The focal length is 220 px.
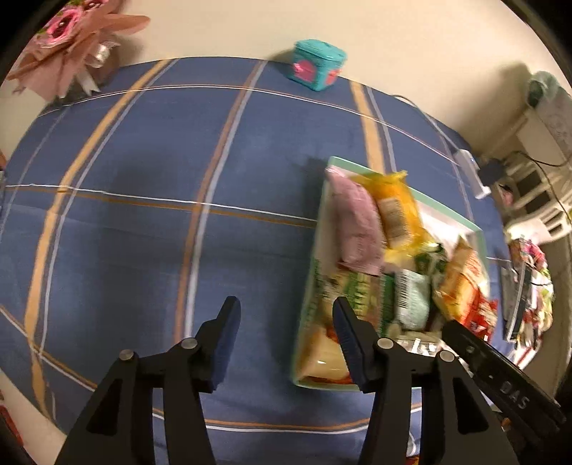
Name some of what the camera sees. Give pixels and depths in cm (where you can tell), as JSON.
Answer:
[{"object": "teal toy box", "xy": [318, 70], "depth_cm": 27.9}, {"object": "pink paper bouquet", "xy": [68, 47]}, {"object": "pale jelly cup", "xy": [324, 354], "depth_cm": 14.4}, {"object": "tray", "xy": [447, 215], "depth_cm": 25.6}]

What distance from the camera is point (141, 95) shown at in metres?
0.252

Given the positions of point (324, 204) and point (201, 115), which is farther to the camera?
point (201, 115)

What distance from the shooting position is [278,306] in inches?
7.50

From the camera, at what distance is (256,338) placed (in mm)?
177

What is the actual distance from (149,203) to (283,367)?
209mm

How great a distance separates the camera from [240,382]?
16.0 cm

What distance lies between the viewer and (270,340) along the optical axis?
7.04 inches

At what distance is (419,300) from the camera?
0.614 feet

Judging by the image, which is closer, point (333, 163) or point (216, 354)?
point (216, 354)

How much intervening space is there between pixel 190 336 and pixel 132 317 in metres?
0.060

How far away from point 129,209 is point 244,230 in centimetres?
13.2

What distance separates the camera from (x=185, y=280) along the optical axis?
182 millimetres

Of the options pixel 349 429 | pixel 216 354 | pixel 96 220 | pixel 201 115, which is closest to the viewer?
pixel 216 354

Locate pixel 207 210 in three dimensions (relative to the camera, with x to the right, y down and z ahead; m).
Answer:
(-0.077, -0.035, 0.208)

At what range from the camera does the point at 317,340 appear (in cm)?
15.0

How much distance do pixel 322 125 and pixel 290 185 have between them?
0.130 meters

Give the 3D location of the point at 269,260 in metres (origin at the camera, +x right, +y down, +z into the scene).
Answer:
(-0.014, 0.014, 0.203)
